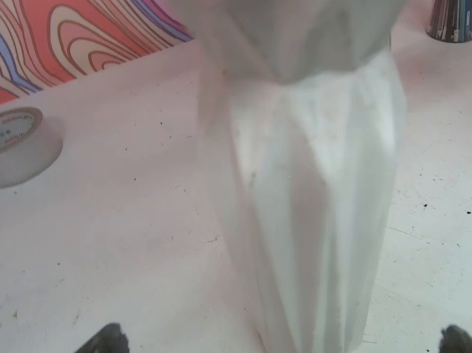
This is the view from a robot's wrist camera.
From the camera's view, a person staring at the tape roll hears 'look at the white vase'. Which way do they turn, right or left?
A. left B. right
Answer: B.
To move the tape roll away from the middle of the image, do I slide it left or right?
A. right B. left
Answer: B.
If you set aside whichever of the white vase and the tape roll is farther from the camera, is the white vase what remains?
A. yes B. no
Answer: A.
